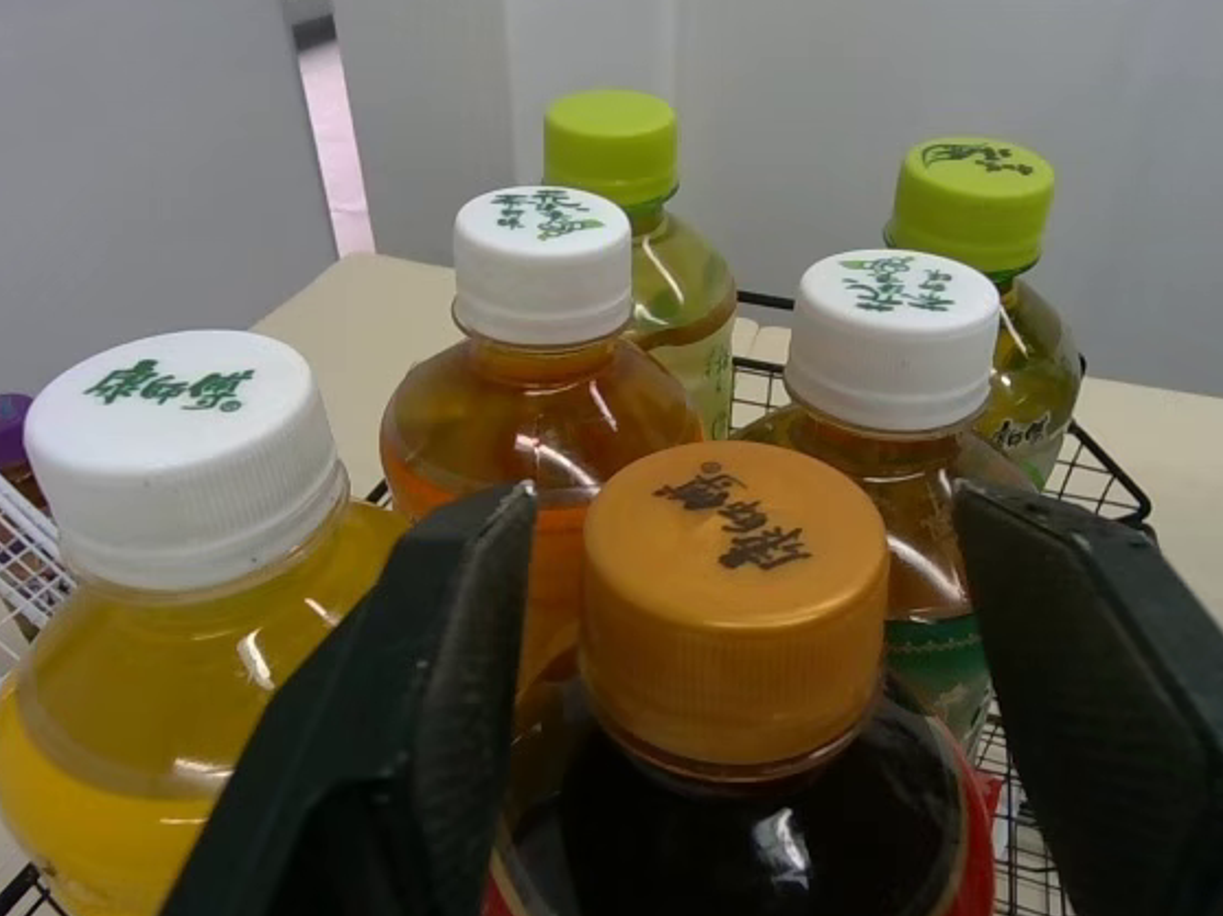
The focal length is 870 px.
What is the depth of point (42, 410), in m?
0.097
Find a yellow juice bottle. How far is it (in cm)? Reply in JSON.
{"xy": [176, 619], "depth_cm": 10.3}
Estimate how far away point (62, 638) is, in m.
0.111
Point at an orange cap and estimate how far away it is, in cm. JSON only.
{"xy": [730, 597], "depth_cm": 7.4}
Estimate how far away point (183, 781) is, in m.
0.104
